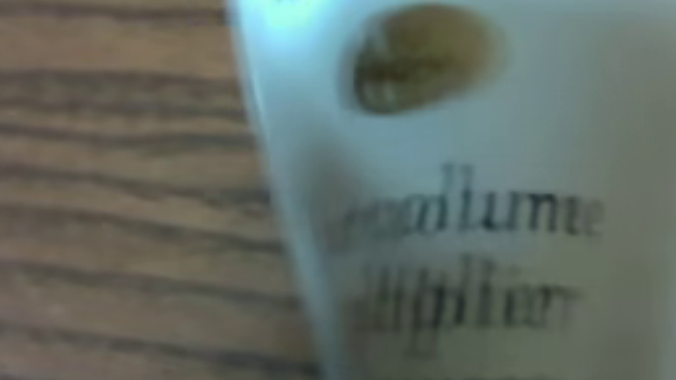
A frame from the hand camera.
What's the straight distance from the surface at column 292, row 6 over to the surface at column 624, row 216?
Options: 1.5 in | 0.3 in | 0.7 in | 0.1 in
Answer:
1.5 in
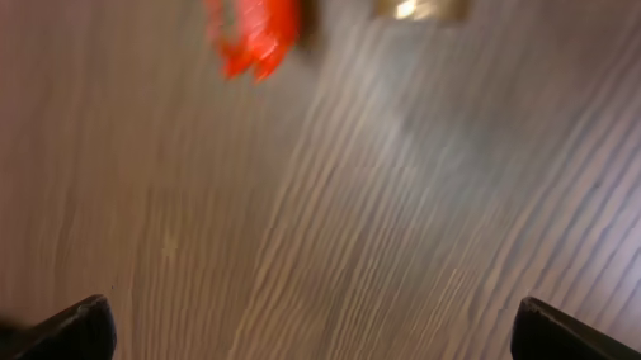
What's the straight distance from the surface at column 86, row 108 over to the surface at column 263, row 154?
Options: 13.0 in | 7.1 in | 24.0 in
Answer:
7.1 in
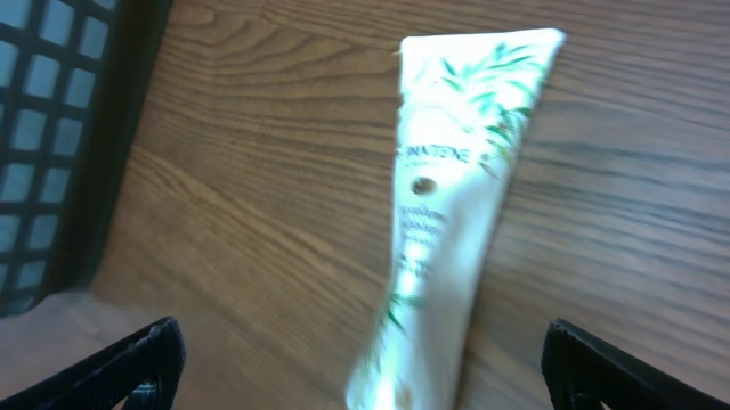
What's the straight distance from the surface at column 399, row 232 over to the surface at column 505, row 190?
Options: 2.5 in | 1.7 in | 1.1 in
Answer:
2.5 in
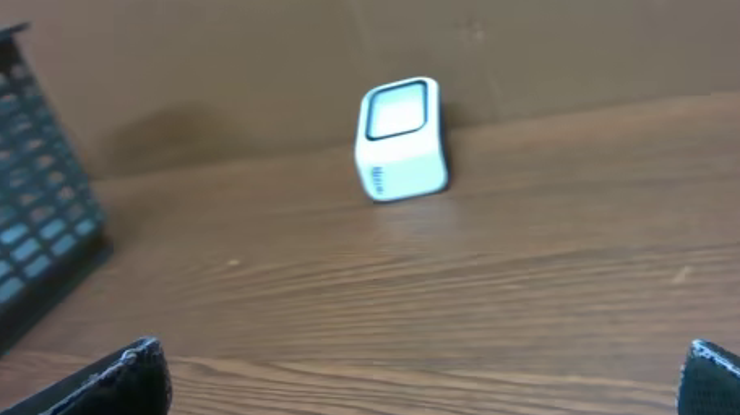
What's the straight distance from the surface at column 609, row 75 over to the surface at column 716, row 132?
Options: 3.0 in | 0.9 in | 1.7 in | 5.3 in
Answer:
5.3 in
